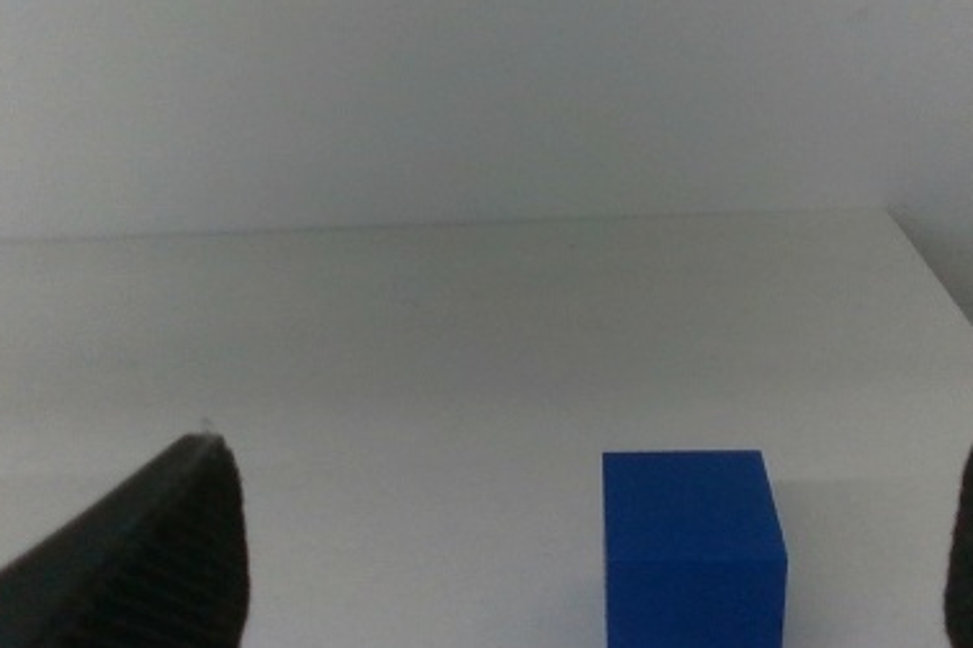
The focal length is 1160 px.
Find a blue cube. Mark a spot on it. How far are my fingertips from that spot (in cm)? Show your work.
Where the fingertips would meet: at (592, 533), depth ~ 11.9 cm
Blue cube: at (696, 536), depth ~ 32.4 cm
Ahead = object depth - fingertip depth = 32.4 - 11.9 = 20.5 cm
Right of the fingertips ~ 4.1 cm
Down from the fingertips ~ 5.6 cm
Total distance = sqrt(ahead**2 + right**2 + down**2) = sqrt(20.5**2 + 4.1**2 + 5.6**2) = 21.6 cm
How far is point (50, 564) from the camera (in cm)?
9.0
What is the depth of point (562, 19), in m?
0.620
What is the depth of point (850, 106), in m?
0.642
